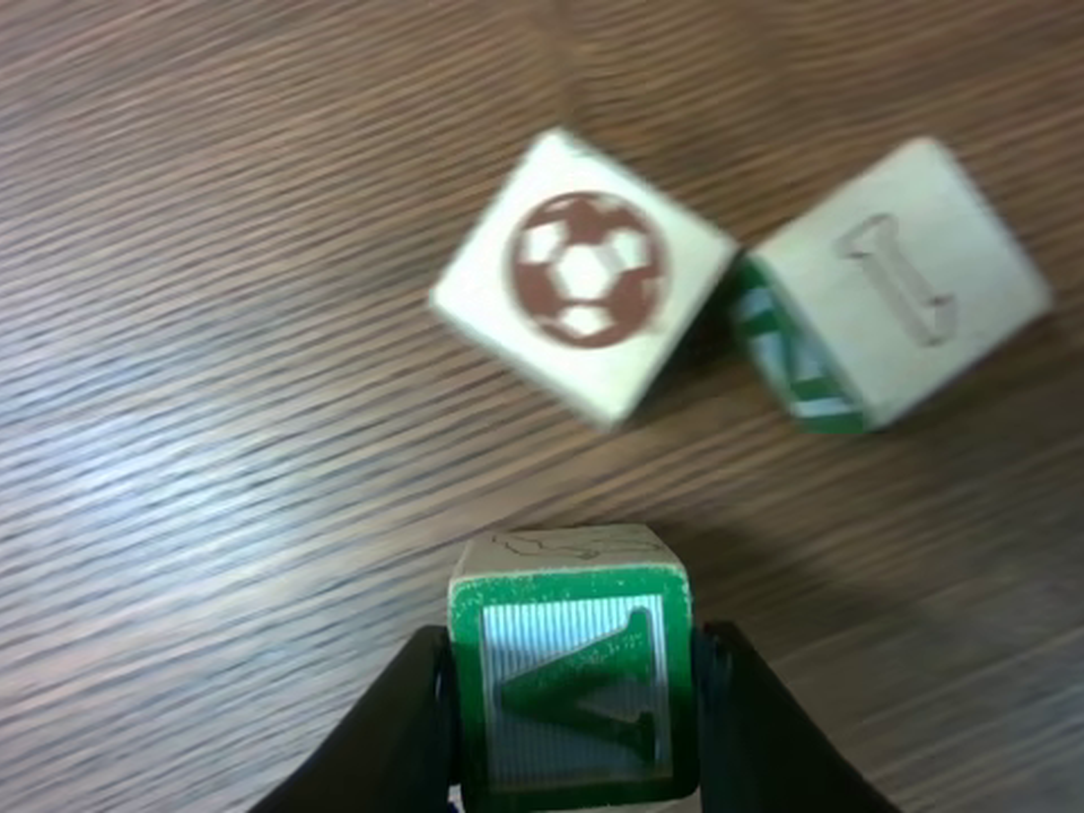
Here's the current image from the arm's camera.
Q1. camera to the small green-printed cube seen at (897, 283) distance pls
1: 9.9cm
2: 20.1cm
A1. 1

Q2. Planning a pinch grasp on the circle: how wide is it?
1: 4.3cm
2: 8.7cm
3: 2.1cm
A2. 3

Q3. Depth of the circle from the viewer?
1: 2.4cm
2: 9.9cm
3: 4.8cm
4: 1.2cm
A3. 2

